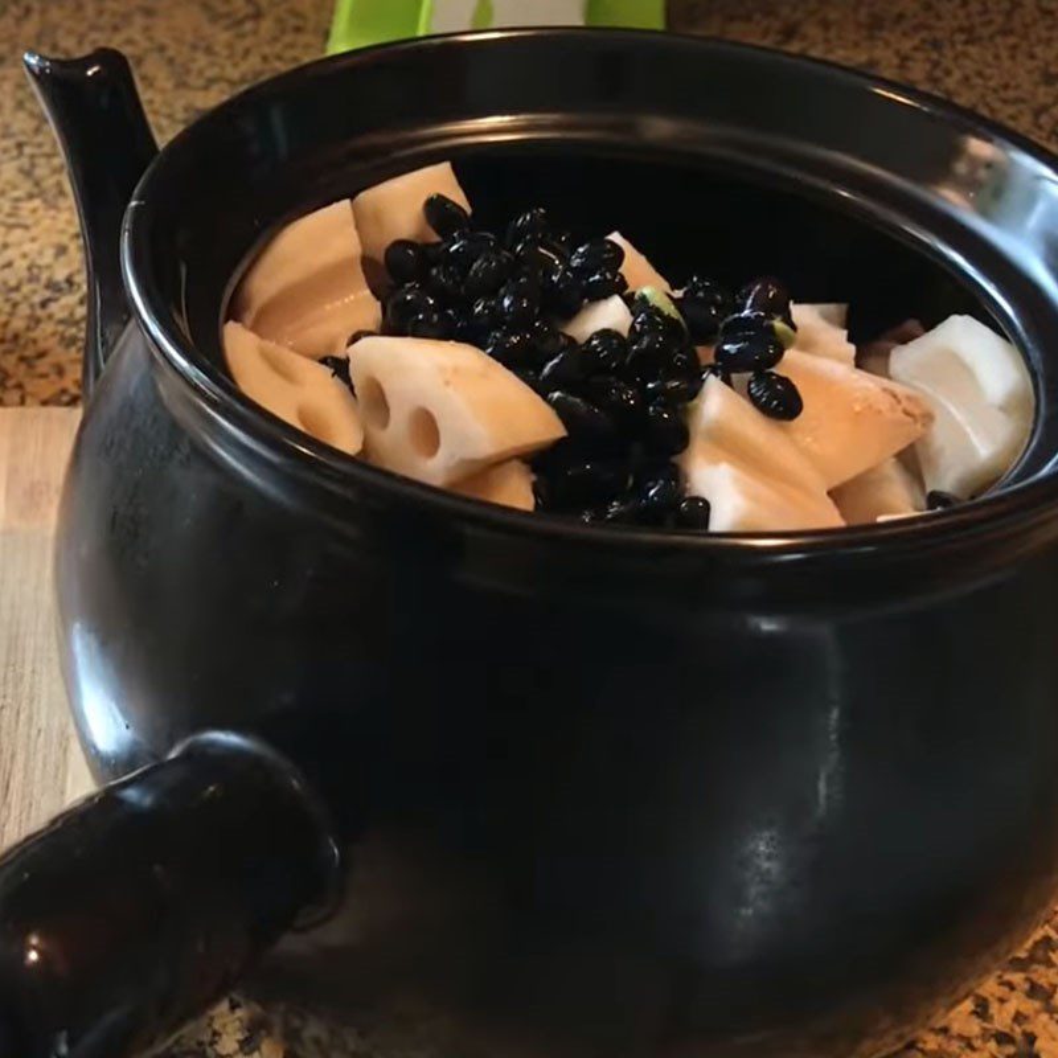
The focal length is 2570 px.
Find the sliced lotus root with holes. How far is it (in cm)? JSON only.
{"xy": [445, 409], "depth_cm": 46.7}
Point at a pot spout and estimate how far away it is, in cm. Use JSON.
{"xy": [97, 175], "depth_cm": 52.9}
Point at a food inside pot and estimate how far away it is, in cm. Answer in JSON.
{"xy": [607, 374], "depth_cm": 48.7}
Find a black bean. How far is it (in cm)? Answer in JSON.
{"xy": [586, 482], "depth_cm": 47.5}
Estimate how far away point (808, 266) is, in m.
0.550
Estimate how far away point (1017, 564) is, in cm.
43.6
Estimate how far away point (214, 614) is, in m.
0.442
